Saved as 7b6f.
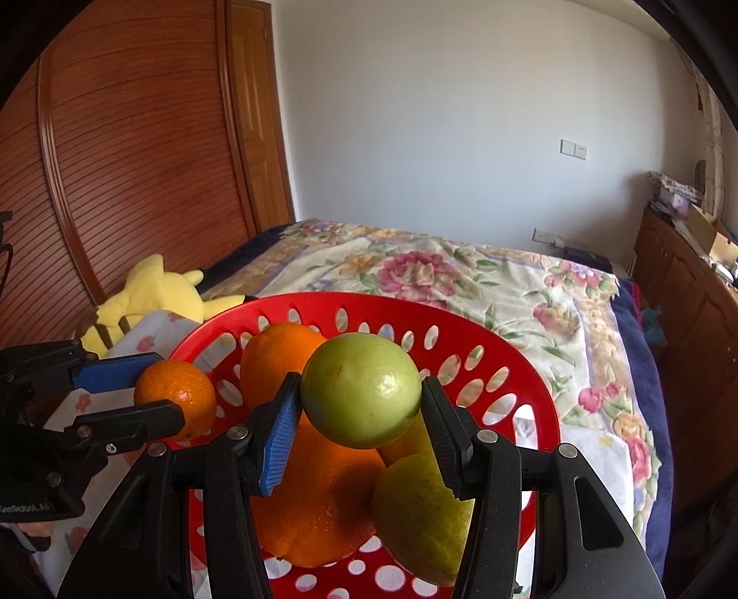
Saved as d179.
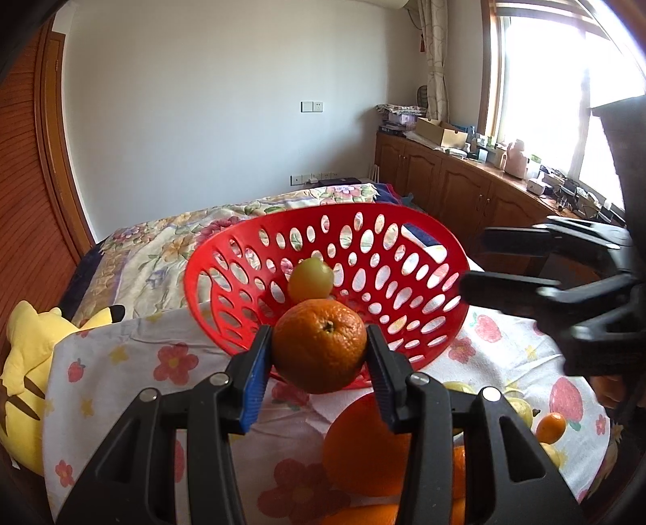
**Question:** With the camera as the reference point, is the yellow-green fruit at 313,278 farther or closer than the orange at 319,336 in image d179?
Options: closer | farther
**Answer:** farther

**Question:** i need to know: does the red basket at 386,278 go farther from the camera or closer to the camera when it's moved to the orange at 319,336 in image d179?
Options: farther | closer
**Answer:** closer

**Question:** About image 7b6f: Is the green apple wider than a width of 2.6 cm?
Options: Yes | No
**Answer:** Yes

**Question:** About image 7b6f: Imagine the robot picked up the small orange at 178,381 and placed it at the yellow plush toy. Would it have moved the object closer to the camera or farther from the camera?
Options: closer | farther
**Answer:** farther

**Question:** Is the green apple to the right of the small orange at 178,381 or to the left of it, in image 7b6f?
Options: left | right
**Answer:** right

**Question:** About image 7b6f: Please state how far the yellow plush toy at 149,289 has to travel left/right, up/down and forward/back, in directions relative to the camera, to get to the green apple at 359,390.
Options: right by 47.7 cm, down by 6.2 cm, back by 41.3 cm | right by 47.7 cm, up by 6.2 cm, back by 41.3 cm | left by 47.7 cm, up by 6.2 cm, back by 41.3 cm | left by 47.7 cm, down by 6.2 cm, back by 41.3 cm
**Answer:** right by 47.7 cm, down by 6.2 cm, back by 41.3 cm

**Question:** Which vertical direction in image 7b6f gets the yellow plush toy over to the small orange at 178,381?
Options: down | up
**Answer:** down

